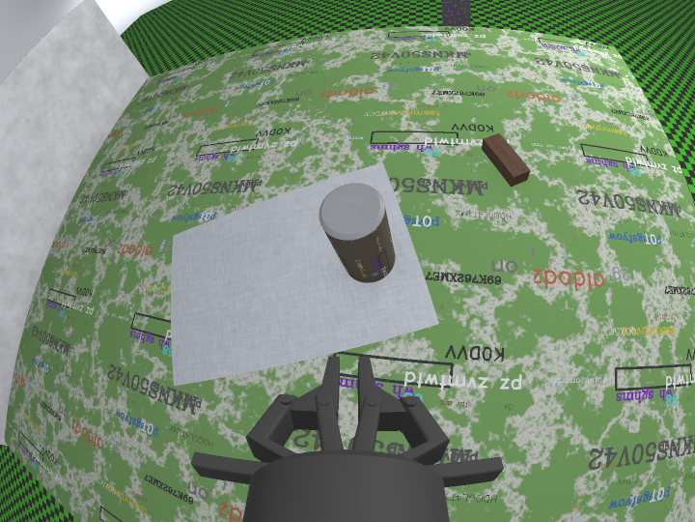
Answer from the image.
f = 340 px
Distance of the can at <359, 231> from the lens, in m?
0.312 m
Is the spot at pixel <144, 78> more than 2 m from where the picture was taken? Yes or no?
no
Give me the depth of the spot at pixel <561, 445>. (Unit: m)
0.288 m
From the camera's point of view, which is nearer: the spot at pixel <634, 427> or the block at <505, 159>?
the spot at pixel <634, 427>
